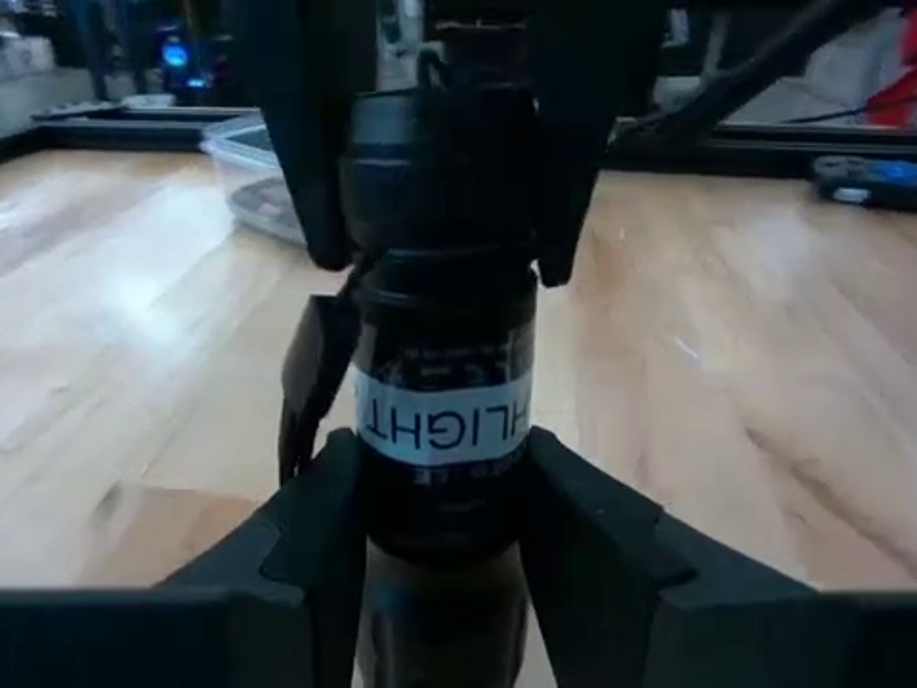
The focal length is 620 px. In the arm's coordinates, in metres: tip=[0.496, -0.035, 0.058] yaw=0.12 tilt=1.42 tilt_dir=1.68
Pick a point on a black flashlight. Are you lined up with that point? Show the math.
Black flashlight: at (440, 413)
Where the gripper would land if lowered vertically: (423, 652)
Offset right in the picture: about -0.003 m
Offset up in the picture: about -0.018 m, after correcting for the viewing angle (in raw pixels, the point is above the landing spot)
Picture right, in the arm's axes = (cos(yaw), sin(yaw)) = (cos(0.12), sin(0.12)) = (0.993, 0.120)
Picture up, in the arm's axes = (-sin(yaw), cos(yaw)) = (-0.120, 0.993)
Move = offset right * picture right + offset up * picture up = -0.003 * (0.993, 0.120) + (-0.018) * (-0.120, 0.993) = (-0.001, -0.018) m
New position = tip + move = (0.496, -0.035) + (-0.001, -0.018) = (0.495, -0.053) m
Length of the move = sqrt((-0.001)^2 + (-0.018)^2) = 0.018 m
Lined up (within 0.02 m)? 0.018 < 0.02, so yes
